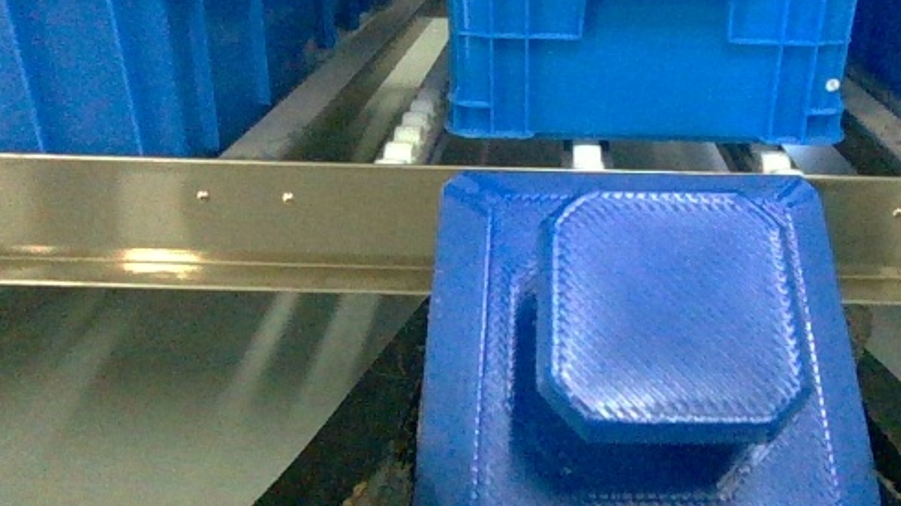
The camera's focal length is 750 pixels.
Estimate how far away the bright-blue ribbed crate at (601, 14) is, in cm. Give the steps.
Real size ≈ 29.8 cm
Edge pixels: (450, 11), (850, 19)
Size in pixels = sqrt((850 - 450)^2 + (19 - 11)^2) = 400 px
Depth = focal length * real size / size in pixels = 750 * 29.8 / 400 = 55.9 cm
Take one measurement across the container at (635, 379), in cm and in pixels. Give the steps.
Real size ≈ 4.1 cm
Edge pixels: (424, 379), (855, 379)
Size in pixels = 855 - 424 = 431 px
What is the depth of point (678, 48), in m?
0.56
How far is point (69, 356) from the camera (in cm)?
86.9
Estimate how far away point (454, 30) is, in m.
0.56
